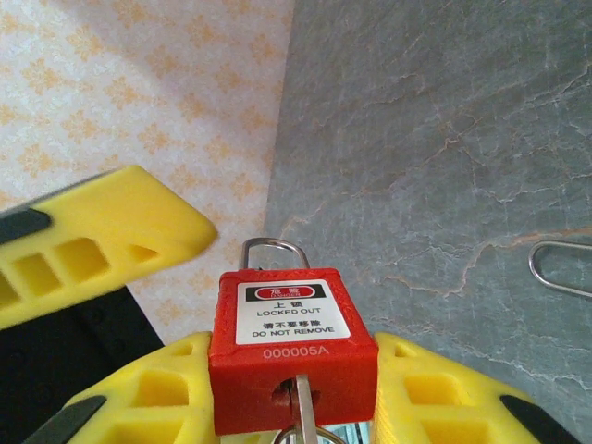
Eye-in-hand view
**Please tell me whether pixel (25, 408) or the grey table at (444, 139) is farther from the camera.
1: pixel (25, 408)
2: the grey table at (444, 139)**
2: the grey table at (444, 139)

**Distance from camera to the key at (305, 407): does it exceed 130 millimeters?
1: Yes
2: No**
2: No

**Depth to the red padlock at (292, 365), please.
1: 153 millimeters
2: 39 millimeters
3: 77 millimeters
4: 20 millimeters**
3: 77 millimeters

